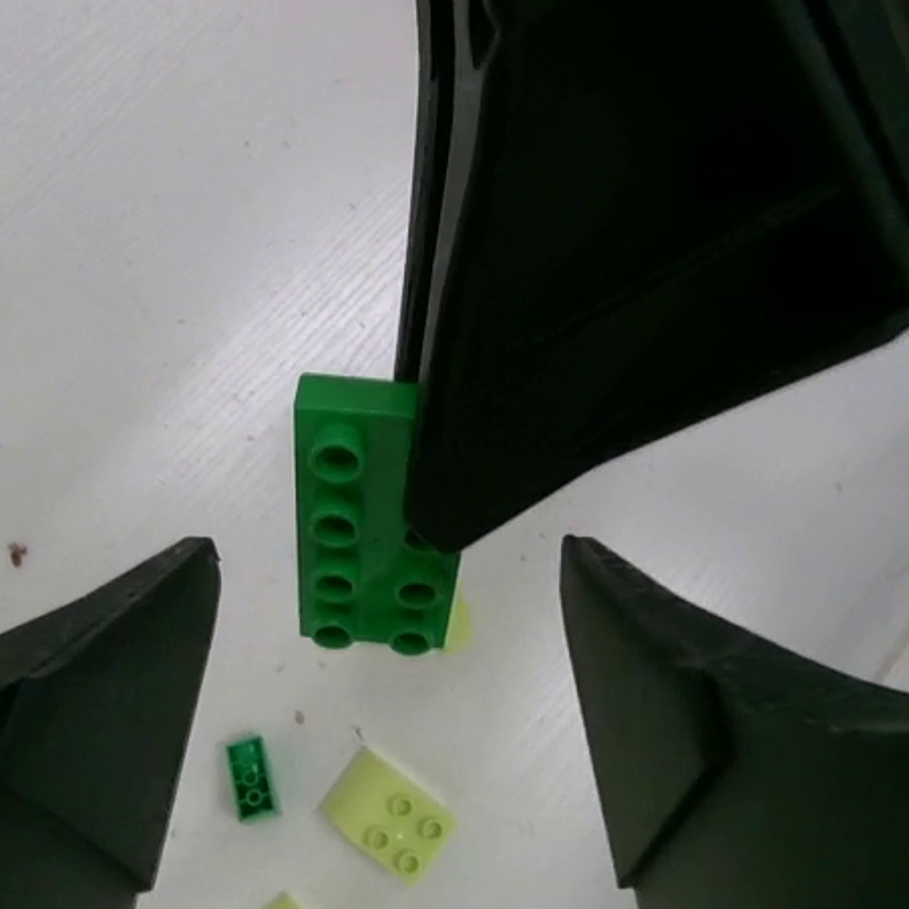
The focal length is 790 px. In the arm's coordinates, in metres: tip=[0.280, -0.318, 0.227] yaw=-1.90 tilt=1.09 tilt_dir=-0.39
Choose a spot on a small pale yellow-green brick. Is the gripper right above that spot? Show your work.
Small pale yellow-green brick: pixel (379, 809)
Spot straight below the gripper: (383, 553)
Gap right in the image ≈ 0.011 m
Gap up in the image ≈ -0.089 m
Image right, in the arm's axes = (cos(yaw), sin(yaw)) = (cos(-1.90), sin(-1.90)) = (-0.323, -0.946)
Image up, in the arm's axes = (-sin(yaw), cos(yaw)) = (0.946, -0.323)
Move = gap right × image right + gap up × image up = 0.011 × (-0.323, -0.946) + (-0.089) × (0.946, -0.323) = (-0.088, 0.018) m
New position = tip + move = (0.280, -0.318) + (-0.088, 0.018) = (0.192, -0.300) m
Length of the move = √((-0.088)² + 0.018²) = 0.090 m
Lined up (within 0.02 m)? 0.090 ≥ 0.02, so no
